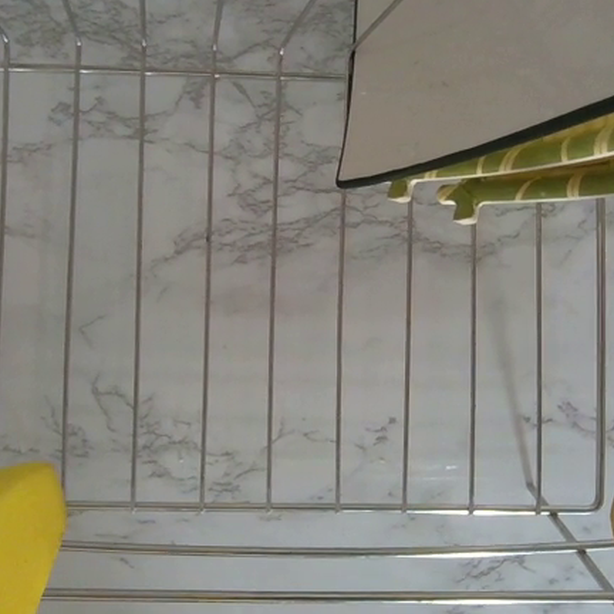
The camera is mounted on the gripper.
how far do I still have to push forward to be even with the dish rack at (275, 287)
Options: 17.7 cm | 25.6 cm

17.7 cm

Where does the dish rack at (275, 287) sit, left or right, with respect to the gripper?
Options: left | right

left

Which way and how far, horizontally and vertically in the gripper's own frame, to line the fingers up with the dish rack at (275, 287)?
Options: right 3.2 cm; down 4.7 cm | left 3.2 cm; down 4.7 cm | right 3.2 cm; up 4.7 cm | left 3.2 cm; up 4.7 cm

left 3.2 cm; down 4.7 cm

